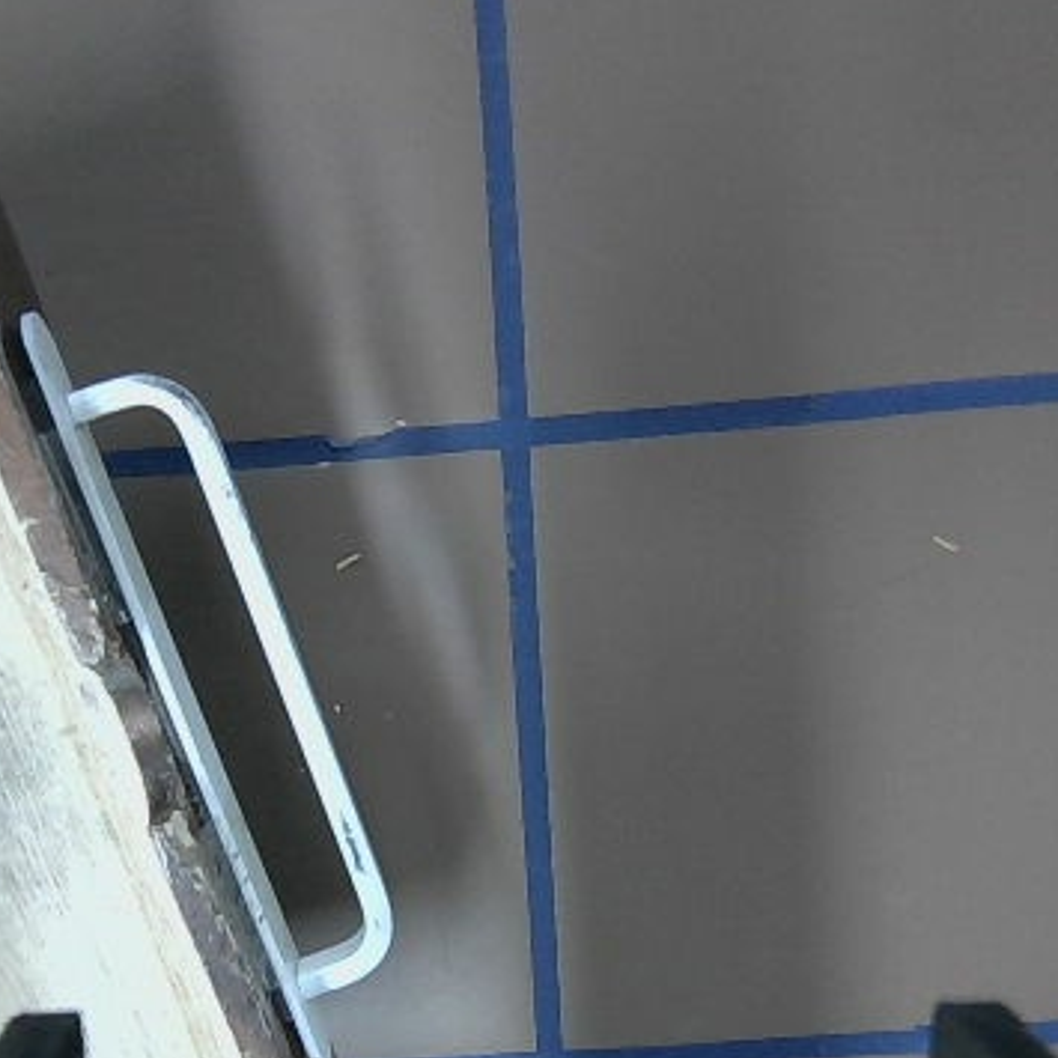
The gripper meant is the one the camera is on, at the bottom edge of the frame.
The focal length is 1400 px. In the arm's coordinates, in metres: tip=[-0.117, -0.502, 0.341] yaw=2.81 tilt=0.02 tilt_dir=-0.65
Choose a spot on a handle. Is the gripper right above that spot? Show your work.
Handle: pixel (305, 976)
Where the gripper would land: (479, 614)
Offset right in the picture ~ -0.047 m
Offset up in the picture ~ -0.073 m
Picture right, in the arm's axes = (cos(yaw), sin(yaw)) = (cos(2.81), sin(2.81)) = (-0.946, 0.326)
Picture up, in the arm's axes = (-sin(yaw), cos(yaw)) = (-0.326, -0.946)
Move = offset right * picture right + offset up * picture up = -0.047 * (-0.946, 0.326) + (-0.073) * (-0.326, -0.946) = (0.068, 0.054) m
Goal = tip + move = (-0.117, -0.502) + (0.068, 0.054) = (-0.049, -0.448) m
Length of the move = sqrt(0.068**2 + 0.054**2) = 0.087 m
Lined up (within 0.02 m)? 0.087 >= 0.02, so no
